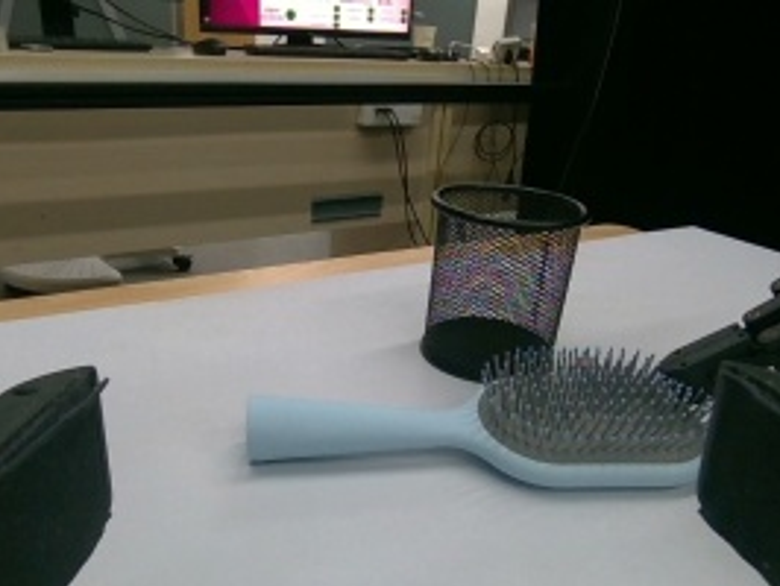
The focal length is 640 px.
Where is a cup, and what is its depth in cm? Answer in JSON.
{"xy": [508, 227], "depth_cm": 33.0}
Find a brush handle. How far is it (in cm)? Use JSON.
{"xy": [300, 429], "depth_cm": 29.1}
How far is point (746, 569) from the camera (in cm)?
24.9
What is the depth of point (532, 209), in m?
0.391
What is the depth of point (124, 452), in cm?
30.2
